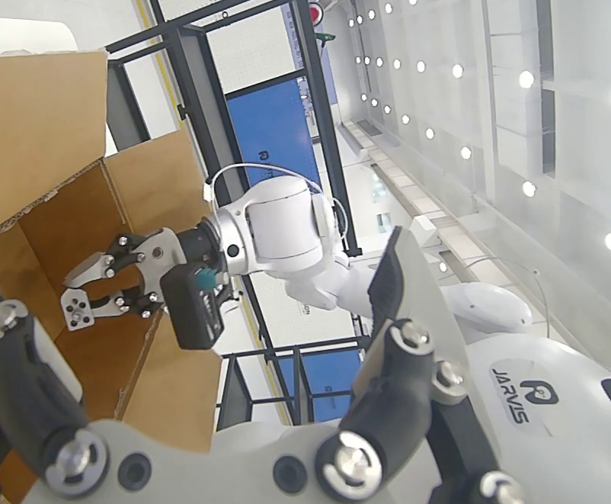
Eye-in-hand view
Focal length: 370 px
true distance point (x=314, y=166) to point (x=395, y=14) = 14.0 feet
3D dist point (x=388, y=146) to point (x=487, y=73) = 6.8 feet
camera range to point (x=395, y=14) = 19.1 feet
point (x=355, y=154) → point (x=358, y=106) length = 3.0 feet
